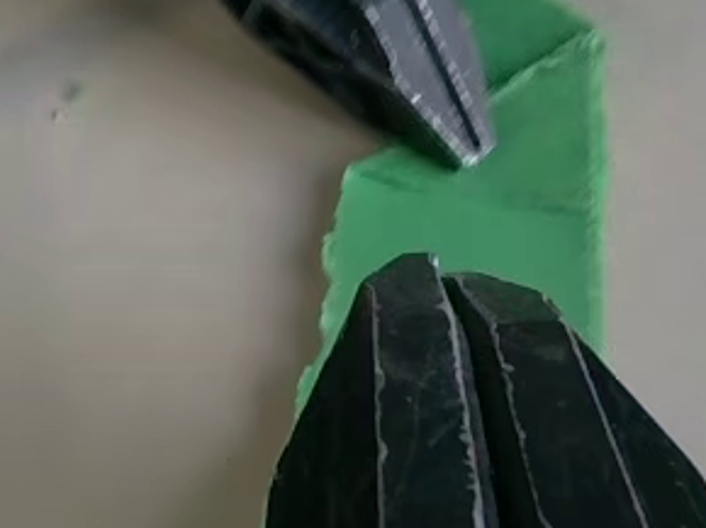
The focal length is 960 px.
The estimated depth of the surface at (135, 147) from the camera is 16 cm.
The Euclidean distance from the surface at (135, 147) to the surface at (480, 186) measures 6 cm.
The surface at (181, 220) is at a depth of 15 cm.
The picture puts the surface at (137, 217) at a depth of 15 cm.
The surface at (259, 341) is at a depth of 14 cm.
Between the surface at (181, 220) and the surface at (271, 307), the distance is 2 cm.
The surface at (137, 217) and the surface at (283, 307) are 3 cm apart.
The surface at (283, 307) lies at roughly 14 cm from the camera.
